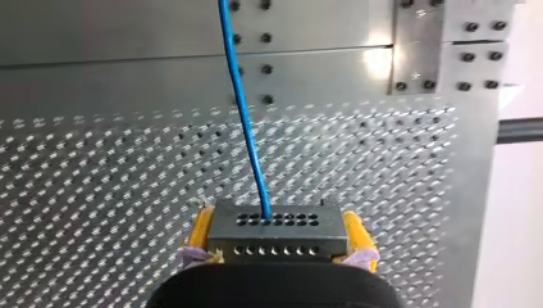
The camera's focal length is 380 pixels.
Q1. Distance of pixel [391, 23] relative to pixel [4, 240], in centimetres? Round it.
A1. About 48 cm.

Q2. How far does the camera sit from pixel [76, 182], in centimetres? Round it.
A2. About 42 cm.

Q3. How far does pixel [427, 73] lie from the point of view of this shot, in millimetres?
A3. About 404 mm.

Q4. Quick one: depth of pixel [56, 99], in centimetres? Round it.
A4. About 39 cm.

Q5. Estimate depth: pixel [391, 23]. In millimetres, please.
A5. About 392 mm.

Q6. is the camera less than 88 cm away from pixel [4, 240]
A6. Yes.

